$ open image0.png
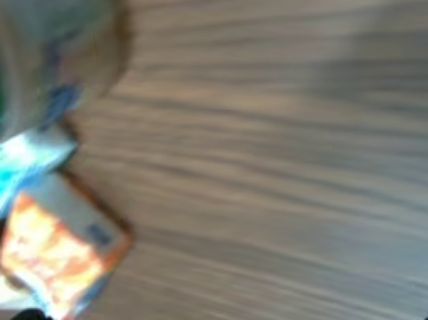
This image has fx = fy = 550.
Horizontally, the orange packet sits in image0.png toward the left.
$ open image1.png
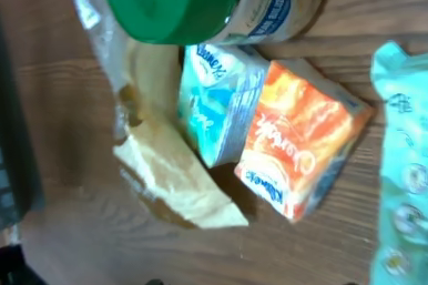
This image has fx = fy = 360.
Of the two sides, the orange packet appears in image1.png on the right.
